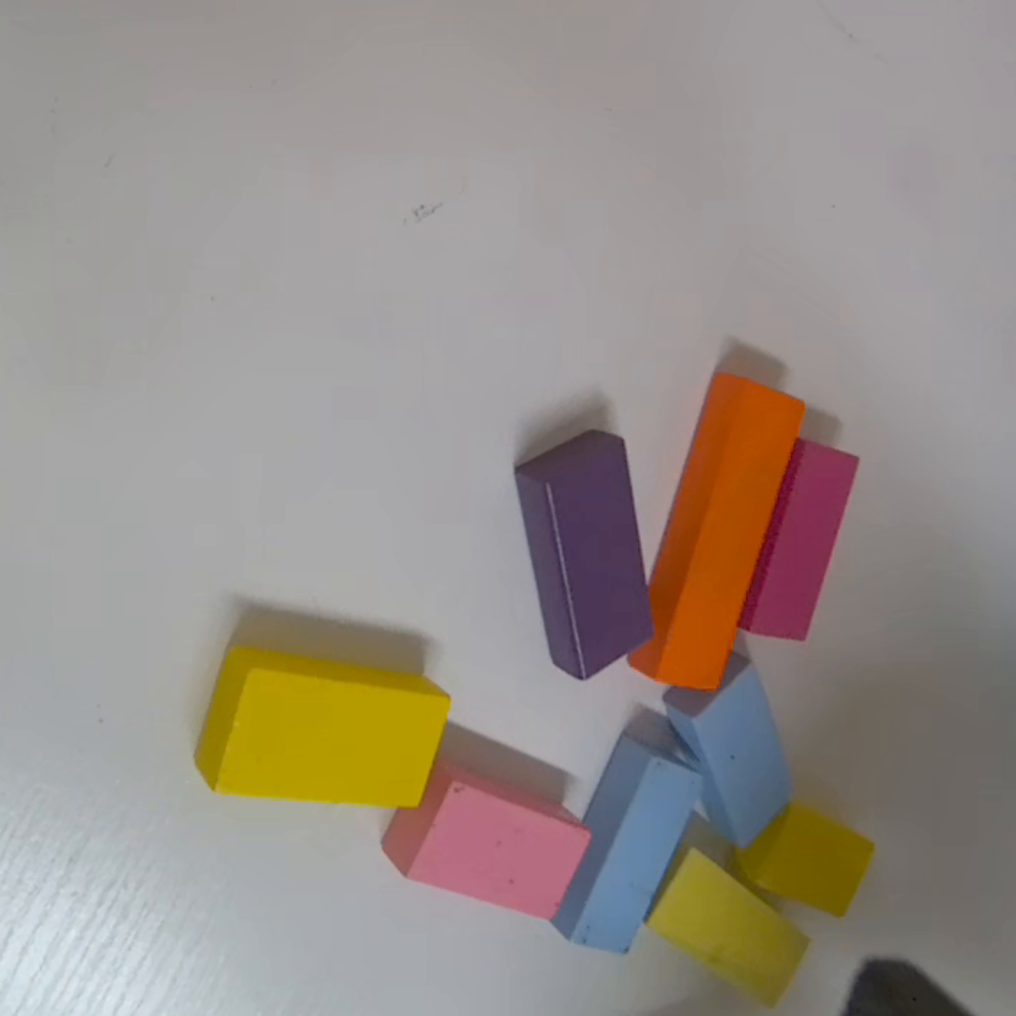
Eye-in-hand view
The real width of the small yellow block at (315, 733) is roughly 3.3 cm.
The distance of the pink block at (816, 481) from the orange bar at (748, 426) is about 3.7 cm.
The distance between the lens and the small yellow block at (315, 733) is 23.4 cm.
